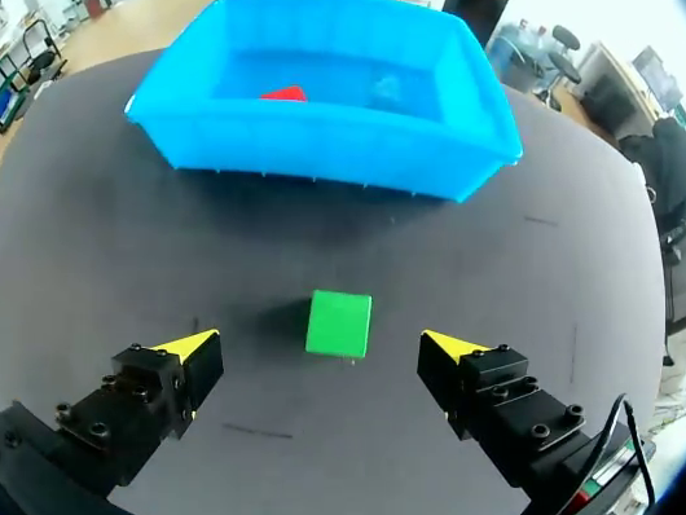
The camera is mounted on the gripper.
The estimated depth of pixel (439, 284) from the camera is 6.7in.
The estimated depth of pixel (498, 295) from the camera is 6.8in.
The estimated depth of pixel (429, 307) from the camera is 6.5in.
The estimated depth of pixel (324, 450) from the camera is 5.3in.
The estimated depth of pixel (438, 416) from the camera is 5.8in.
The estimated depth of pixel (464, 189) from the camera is 6.6in.
